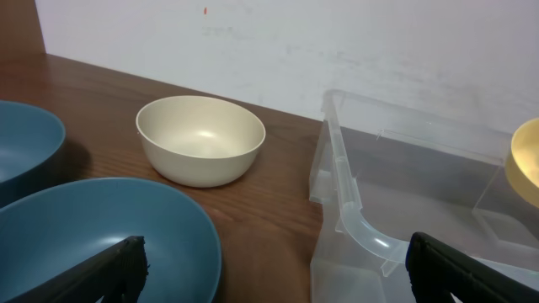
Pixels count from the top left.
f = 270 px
The depth of the yellow bowl @ (523,158) is 0.289m.
The cream bowl @ (203,135) is located 0.365m from the end effector's fingertips.
Relative to the end effector, the yellow bowl @ (523,158) falls on the right.
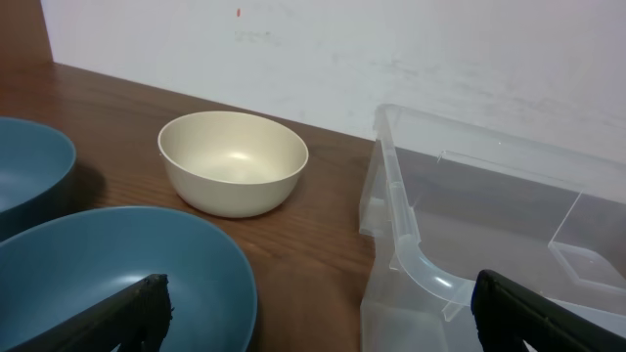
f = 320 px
The depth of the blue bowl @ (76,258) is 0.241m.
The cream bowl @ (236,156) is located 0.365m from the end effector's fingertips.
Relative to the end effector, the blue bowl @ (76,258) falls on the left.
